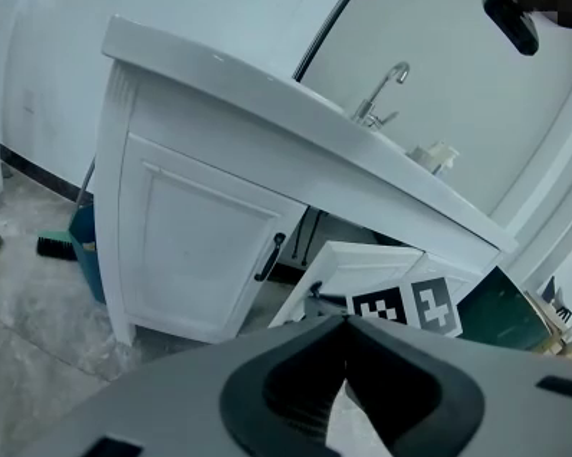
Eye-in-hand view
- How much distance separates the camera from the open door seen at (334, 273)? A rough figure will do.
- ~32 centimeters
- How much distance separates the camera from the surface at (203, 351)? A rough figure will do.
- ~8 centimeters
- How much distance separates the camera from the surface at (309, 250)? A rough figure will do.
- ~95 centimeters
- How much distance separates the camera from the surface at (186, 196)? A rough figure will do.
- ~33 centimeters
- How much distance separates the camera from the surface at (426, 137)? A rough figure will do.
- ~81 centimeters
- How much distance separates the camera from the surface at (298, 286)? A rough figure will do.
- ~33 centimeters
